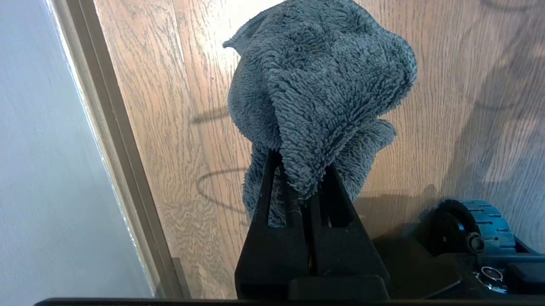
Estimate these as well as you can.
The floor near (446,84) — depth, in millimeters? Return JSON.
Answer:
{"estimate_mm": 451}
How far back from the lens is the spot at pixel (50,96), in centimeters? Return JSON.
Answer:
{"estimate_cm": 34.6}
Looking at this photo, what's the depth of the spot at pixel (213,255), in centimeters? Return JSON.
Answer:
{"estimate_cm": 60.6}
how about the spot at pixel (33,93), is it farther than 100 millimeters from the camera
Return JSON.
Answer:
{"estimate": true}
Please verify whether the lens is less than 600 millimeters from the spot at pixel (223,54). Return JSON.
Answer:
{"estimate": true}
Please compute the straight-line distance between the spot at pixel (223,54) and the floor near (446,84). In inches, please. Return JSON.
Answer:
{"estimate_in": 14.5}
